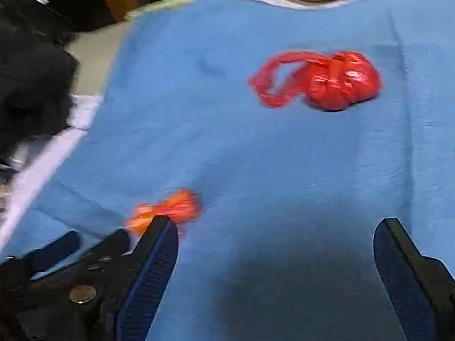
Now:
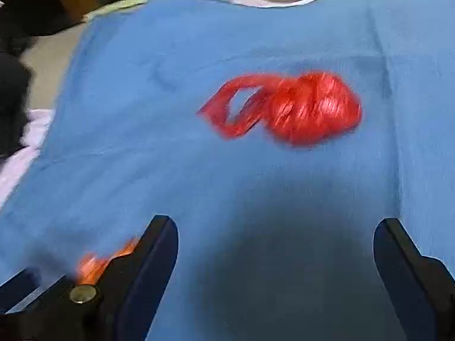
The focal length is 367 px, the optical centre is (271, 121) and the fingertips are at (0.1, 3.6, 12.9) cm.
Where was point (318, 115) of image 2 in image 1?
[347, 84]
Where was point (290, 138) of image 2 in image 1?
[324, 103]
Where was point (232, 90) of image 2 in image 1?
[275, 65]
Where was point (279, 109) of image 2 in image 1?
[315, 79]
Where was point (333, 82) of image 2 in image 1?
[359, 59]
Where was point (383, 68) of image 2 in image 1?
[400, 54]
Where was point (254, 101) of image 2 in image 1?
[294, 74]
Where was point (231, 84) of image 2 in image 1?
[274, 60]
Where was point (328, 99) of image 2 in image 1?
[355, 72]
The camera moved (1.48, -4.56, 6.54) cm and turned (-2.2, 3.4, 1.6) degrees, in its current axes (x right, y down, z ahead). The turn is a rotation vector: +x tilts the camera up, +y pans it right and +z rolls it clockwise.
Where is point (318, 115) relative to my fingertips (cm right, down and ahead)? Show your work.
In image 1: (347, 84)
Lens distortion: small
With the camera's turn undone = (347, 84) rotated by (2.2, -3.4, -1.6) degrees = (324, 68)
Shift in y = 68 - 115 = -47 px
Pixels from centre = 68 - 121 = -53 px
Depth = (focal length · move down - pixels from centre · move ahead) / shift = (367 · (-4.56) - (-53) · 6.54) / (-47) = (-1673.52 - (-346.62)) / (-47) = -1326.9 / (-47) = 28.2 cm
Right of the camera = (x - centre x) · depth / focal length = (318 - 271) · 28.2 / 367 = 3.6 cm
Down from the camera = (y - centre y) · depth / focal length = (115 - 121) · 28.2 / 367 = -0.5 cm
Offset = (right, down, depth) - fingertips = (3.6, -0.5, 28.2) - (0.1, 3.6, 12.9) = (3.5, -4.1, 15.3) cm
Is that point where the fingertips would close? no
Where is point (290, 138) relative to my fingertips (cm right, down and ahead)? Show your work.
In image 1: (324, 103)
Lens distortion: small
With the camera's turn undone = (324, 103) rotated by (2.2, -3.4, -1.6) degrees = (301, 88)
Shift in y = 88 - 138 = -50 px
Pixels from centre = 88 - 121 = -33 px
Depth = (focal length · move down - pixels from centre · move ahead) / shift = (367 · (-4.56) - (-33) · 6.54) / (-50) = (-1673.52 - (-215.82)) / (-50) = -1457.7 / (-50) = 29.2 cm
Right of the camera = (x - centre x) · depth / focal length = (290 - 271) · 29.2 / 367 = 1.5 cm
Down from the camera = (y - centre y) · depth / focal length = (138 - 121) · 29.2 / 367 = 1.4 cm
Offset = (right, down, depth) - fingertips = (1.5, 1.4, 29.2) - (0.1, 3.6, 12.9) = (1.4, -2.2, 16.3) cm
Is that point where the fingertips would close? no
